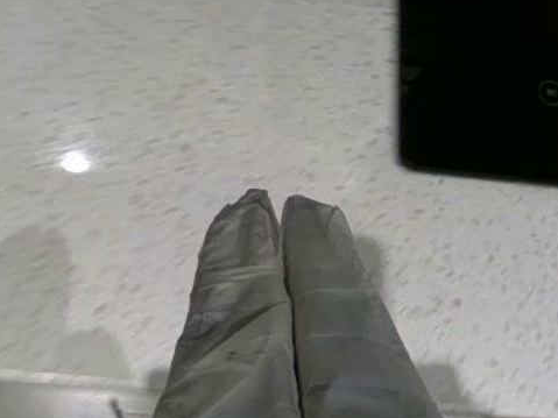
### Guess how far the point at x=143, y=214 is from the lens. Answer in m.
0.309 m, roughly.

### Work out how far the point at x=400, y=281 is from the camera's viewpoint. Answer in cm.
The camera is 31.9 cm from the point at x=400, y=281.

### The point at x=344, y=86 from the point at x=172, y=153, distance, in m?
Estimated: 0.083 m.

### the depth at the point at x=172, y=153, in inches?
It's roughly 12.6 in from the lens.

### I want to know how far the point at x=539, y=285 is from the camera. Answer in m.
Around 0.329 m.

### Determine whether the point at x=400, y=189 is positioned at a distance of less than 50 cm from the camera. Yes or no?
Yes.

